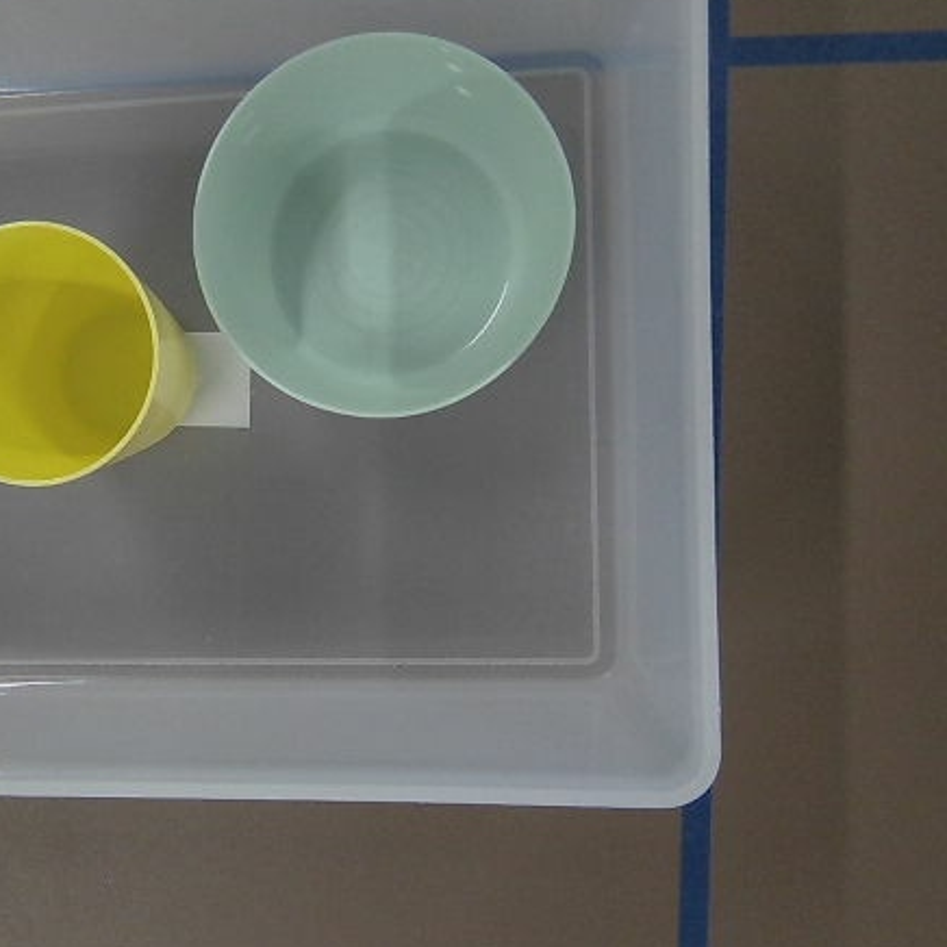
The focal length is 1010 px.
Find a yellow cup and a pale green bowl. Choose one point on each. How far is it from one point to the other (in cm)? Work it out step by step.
Yellow cup: at (51, 368), depth ≈ 36.4 cm
Pale green bowl: at (383, 211), depth ≈ 35.8 cm
Offset in the image plane ≈ 13.1 cm
Depth offset = 36.4 - 35.8 = 0.6 cm
Total distance = √(offset in the image plane² + depth offset²) = √(13.1² + 0.6²) = 13.1 cm
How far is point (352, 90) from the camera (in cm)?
33.7
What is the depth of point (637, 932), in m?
0.361
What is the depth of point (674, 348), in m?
0.280
